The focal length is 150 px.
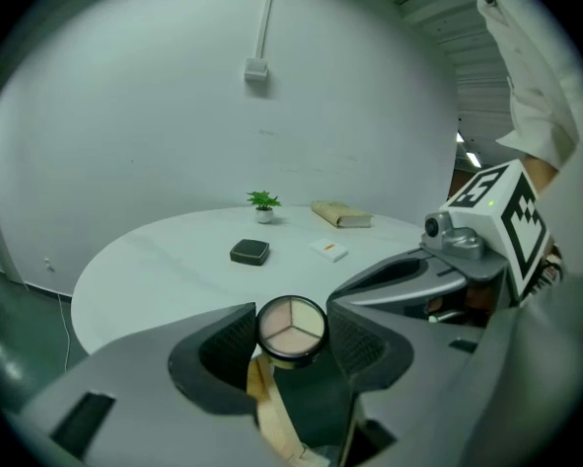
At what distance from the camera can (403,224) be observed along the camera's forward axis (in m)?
0.661

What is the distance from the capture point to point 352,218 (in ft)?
1.673

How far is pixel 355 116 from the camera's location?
631mm

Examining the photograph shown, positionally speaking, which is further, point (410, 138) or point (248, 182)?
point (410, 138)

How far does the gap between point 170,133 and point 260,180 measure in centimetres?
45.8

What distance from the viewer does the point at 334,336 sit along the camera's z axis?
0.096m

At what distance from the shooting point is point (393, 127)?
0.710 m

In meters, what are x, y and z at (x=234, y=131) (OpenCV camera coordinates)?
(-0.242, -0.429, 0.530)

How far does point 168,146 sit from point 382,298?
81.3 centimetres

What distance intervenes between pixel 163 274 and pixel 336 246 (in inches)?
15.08

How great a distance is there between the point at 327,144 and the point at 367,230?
466 millimetres

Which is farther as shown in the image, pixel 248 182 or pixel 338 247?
pixel 248 182

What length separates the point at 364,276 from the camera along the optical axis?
13.4 cm

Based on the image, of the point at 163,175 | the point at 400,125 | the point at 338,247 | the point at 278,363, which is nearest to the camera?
the point at 278,363

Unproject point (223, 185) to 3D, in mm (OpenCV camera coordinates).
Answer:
(-304, -215, 611)

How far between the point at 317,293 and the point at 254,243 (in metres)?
0.174

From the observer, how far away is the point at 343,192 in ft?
2.614

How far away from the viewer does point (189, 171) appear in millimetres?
543

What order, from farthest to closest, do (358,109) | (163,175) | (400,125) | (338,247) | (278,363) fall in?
(400,125) > (358,109) > (163,175) > (338,247) > (278,363)

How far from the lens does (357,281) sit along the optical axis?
13.3 centimetres

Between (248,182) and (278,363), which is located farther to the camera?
(248,182)

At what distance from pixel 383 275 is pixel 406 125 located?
120.5 cm

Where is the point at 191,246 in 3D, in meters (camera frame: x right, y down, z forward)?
(-0.242, 0.032, 0.322)
